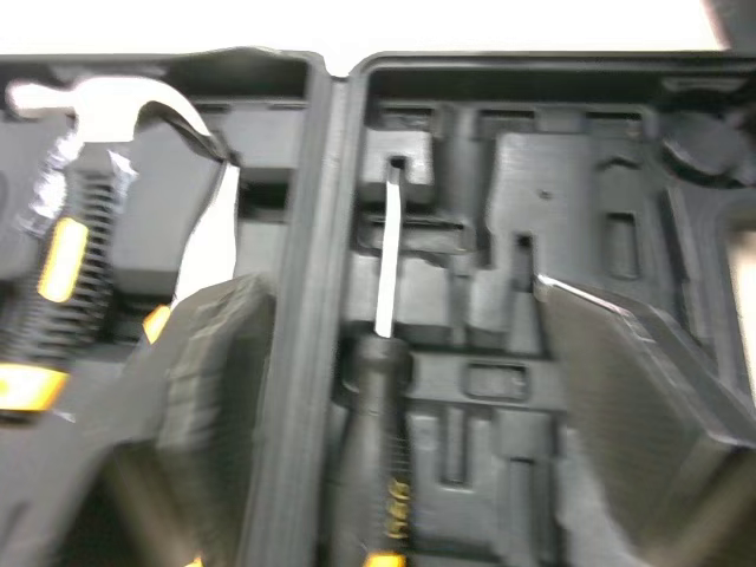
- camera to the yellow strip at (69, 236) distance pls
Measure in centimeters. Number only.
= 17.9
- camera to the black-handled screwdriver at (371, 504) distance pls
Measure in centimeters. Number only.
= 13.8
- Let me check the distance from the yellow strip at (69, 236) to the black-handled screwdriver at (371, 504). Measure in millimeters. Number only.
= 151
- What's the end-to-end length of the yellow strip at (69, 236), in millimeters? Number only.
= 32
